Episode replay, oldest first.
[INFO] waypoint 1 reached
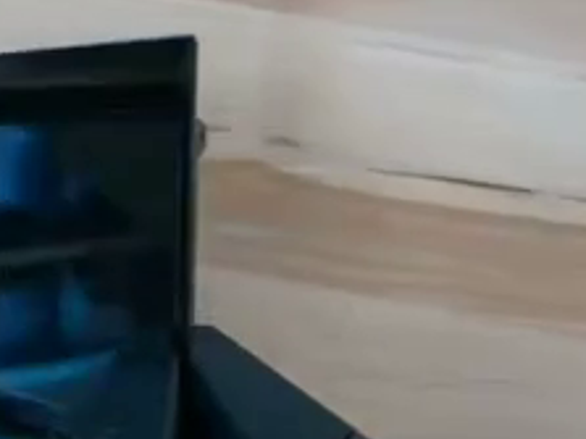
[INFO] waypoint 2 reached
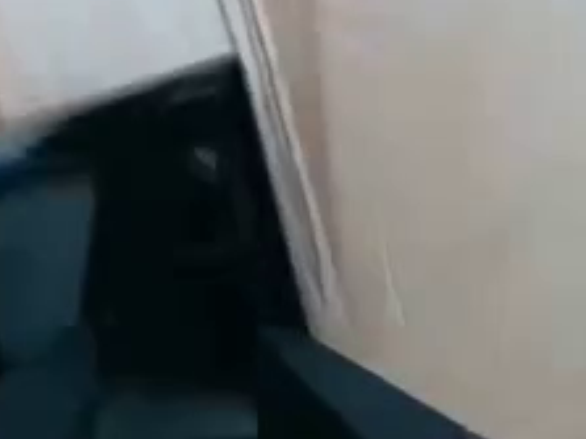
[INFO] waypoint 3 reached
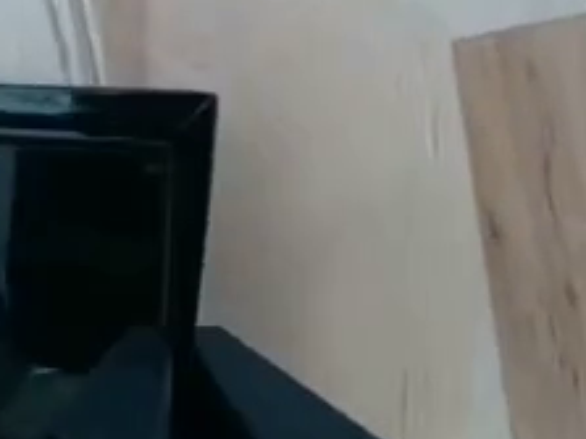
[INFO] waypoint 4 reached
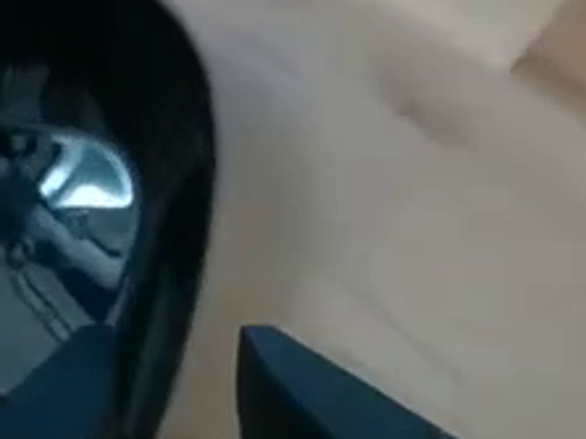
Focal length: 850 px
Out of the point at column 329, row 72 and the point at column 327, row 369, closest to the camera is the point at column 327, row 369.
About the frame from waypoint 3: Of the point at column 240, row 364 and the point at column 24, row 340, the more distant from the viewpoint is the point at column 24, row 340.
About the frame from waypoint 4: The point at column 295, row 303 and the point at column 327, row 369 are 1.4 inches apart.
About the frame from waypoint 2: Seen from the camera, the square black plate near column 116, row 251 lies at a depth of 5.0 inches.
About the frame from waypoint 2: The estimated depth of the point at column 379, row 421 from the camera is 3.2 inches.
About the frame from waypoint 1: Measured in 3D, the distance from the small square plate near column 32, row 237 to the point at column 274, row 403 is 2.4 inches.
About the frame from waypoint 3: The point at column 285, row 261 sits 4.8 inches from the camera.
